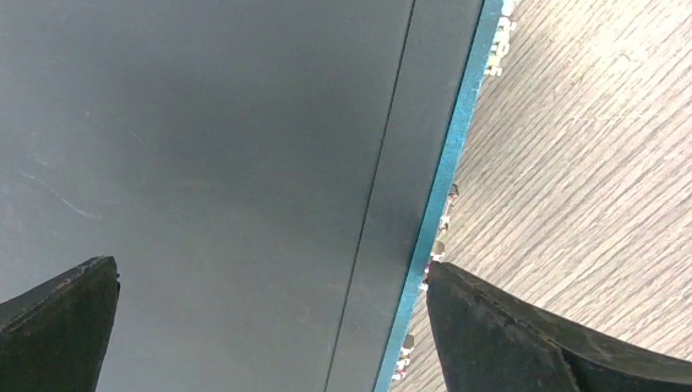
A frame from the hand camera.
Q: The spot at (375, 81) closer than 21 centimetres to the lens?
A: Yes.
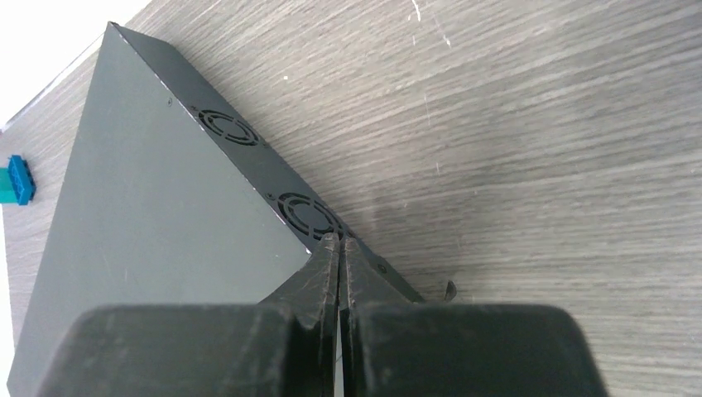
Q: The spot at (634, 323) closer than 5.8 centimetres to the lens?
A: No.
